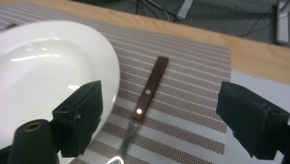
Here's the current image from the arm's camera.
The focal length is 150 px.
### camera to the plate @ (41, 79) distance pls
20.1 centimeters

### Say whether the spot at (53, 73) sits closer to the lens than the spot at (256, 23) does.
yes

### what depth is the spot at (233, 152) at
15.4 centimeters

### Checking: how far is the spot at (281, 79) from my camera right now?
21.9 centimeters

